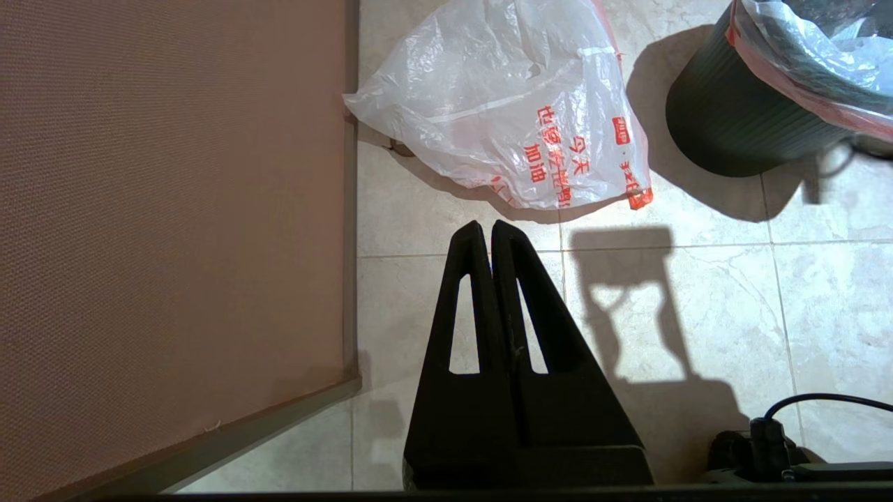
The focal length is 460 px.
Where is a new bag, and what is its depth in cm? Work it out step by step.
Position in the image: (516, 104)
Edges: (345, 104), (628, 104)
Size in pixels = 628 − 345 = 283 px
True size ≈ 37.7 cm
Depth = focal length × true size ÷ size in pixels = 460 × 37.7 ÷ 283 = 61.3 cm
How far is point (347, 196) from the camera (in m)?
0.651
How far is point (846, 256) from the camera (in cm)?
65.1
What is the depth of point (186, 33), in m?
0.318
